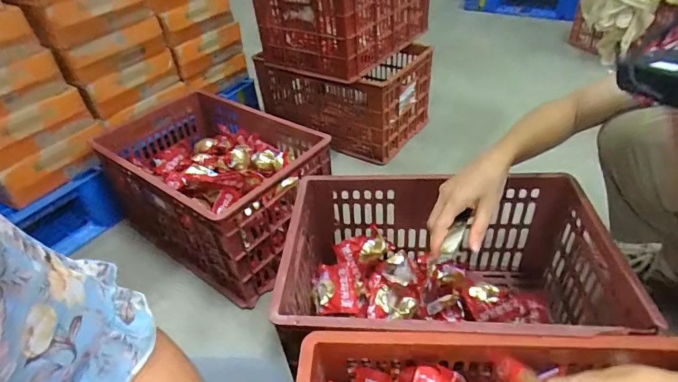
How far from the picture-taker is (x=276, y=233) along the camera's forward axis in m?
0.808

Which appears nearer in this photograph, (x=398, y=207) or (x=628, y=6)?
(x=398, y=207)

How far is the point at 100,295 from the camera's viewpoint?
0.327m

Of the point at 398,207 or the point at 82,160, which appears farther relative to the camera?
the point at 82,160

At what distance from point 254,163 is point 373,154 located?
401 millimetres

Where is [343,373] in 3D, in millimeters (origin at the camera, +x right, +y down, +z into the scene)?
(6, 234, 530)

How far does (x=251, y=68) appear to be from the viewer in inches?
48.28

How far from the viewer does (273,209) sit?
32.22 inches

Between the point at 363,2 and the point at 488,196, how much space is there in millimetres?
717

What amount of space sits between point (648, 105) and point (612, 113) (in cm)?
4.3

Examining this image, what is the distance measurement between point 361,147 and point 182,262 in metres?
0.581

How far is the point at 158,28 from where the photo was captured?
3.212 ft

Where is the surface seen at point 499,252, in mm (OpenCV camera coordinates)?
(312, 120, 799)

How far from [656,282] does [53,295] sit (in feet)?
2.901

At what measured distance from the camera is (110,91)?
94.4 centimetres

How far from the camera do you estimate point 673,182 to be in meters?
0.607

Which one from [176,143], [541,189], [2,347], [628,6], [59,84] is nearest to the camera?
[2,347]

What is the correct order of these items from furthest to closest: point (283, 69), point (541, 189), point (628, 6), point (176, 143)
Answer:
point (628, 6) > point (283, 69) > point (176, 143) > point (541, 189)

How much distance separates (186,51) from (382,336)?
93.5 cm

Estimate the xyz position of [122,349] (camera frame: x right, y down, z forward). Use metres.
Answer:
(-0.168, 0.123, 0.320)

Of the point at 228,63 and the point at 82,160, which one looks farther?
the point at 228,63

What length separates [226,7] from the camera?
1.174 metres

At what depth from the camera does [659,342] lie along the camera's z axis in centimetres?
45.8
